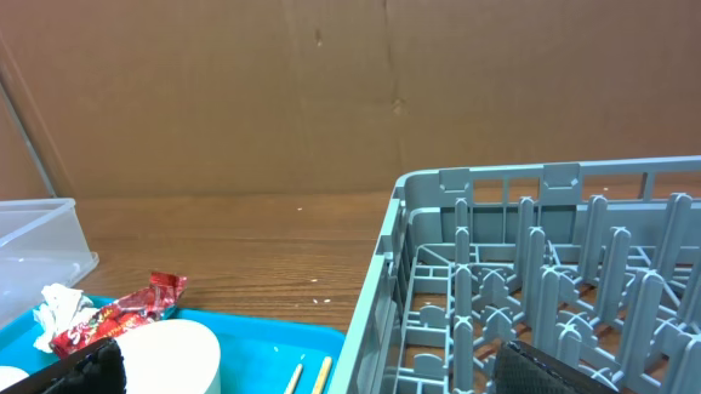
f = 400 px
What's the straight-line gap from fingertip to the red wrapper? 0.360 metres in a straight line.
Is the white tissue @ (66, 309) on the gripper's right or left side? Left, that's it.
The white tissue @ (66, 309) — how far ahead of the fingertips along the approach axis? I'd say 0.258 metres.
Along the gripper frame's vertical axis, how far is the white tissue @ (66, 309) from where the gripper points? Shift 0.188 metres down.
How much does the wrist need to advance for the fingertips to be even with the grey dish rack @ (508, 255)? About 0.280 metres.
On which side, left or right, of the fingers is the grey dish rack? It's right for the grey dish rack.
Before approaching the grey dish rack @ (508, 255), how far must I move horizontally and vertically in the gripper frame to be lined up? Shift 0.203 metres right and 0.133 metres down.
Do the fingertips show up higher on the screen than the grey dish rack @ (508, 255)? No.
